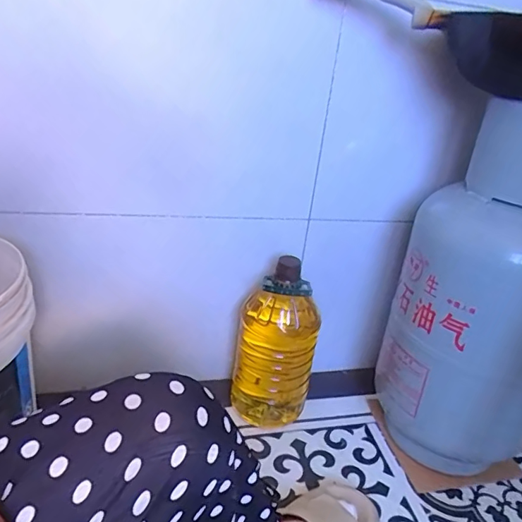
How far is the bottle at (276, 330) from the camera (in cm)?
93.9
